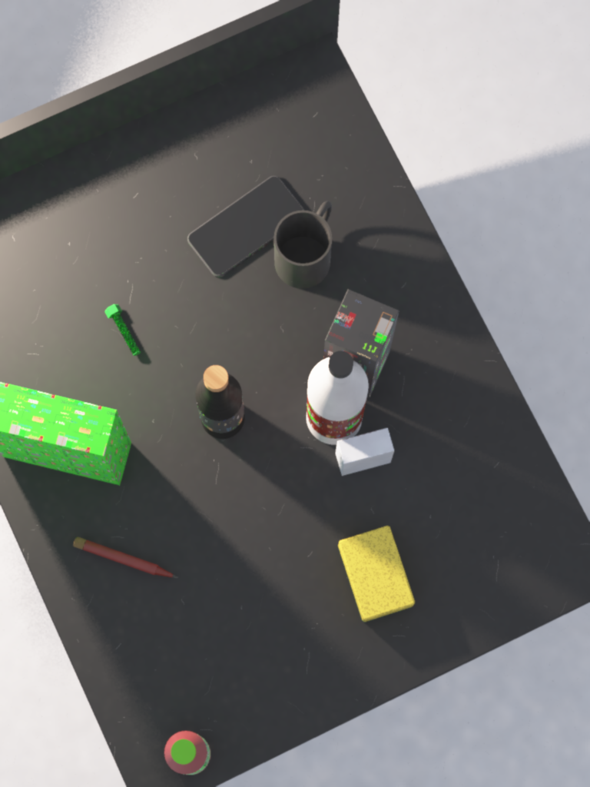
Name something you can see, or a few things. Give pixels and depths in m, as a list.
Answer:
- box (62, 434): 2.083 m
- bottle (220, 403): 2.126 m

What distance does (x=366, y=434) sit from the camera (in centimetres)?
220.4

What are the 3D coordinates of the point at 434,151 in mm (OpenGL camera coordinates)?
(273, 474, -3296)

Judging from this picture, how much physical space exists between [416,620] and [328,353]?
0.38m

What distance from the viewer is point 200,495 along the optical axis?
2.27 metres

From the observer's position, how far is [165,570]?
223.7cm

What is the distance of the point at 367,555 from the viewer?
2.22m

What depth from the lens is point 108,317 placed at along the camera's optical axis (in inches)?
91.16

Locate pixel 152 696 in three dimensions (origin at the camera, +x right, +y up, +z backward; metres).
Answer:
(-0.187, -0.398, -2.209)

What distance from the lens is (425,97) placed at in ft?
10.90

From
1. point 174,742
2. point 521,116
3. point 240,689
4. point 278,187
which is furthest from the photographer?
point 521,116

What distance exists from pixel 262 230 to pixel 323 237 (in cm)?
9.6

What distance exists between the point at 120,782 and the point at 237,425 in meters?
1.04

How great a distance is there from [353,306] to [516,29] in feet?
4.69

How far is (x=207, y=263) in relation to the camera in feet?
7.67

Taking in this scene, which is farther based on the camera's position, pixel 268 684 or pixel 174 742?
pixel 268 684

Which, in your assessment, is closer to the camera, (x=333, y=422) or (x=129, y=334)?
(x=333, y=422)

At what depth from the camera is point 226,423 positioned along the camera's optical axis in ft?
7.20
